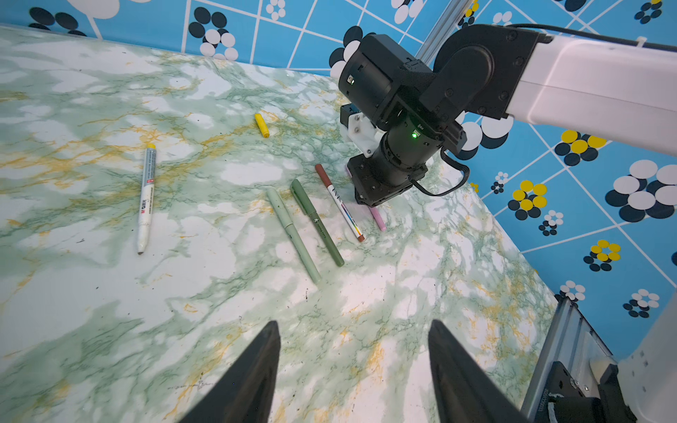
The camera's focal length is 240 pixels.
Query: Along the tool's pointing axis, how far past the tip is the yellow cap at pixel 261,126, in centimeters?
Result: 33.2cm in the pointing direction.
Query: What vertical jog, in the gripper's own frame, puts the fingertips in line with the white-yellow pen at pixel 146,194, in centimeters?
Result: The up/down offset of the white-yellow pen at pixel 146,194 from the tool axis, in the gripper frame, is 2.4cm down.
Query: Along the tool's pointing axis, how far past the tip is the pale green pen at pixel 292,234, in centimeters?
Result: 19.6cm in the pointing direction.
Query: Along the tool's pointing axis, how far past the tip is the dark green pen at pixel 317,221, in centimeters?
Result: 22.6cm in the pointing direction.
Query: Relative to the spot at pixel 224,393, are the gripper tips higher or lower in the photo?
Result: In the photo, the gripper tips appear higher than the spot at pixel 224,393.
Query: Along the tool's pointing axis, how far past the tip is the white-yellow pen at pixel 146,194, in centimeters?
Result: 16.8cm in the pointing direction.
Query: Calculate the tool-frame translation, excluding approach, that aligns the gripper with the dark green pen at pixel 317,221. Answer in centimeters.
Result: To line the gripper up with the dark green pen at pixel 317,221 in its own frame, it should move 4.8cm to the left and 9.4cm down.
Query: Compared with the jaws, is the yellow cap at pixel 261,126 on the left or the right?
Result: From what I can see, left.
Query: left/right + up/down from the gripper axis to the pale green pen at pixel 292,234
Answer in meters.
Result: Aligning the claw with the pale green pen at pixel 292,234 in the end effector's frame takes 0.076m to the left and 0.094m down.
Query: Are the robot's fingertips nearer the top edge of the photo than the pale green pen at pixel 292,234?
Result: No.
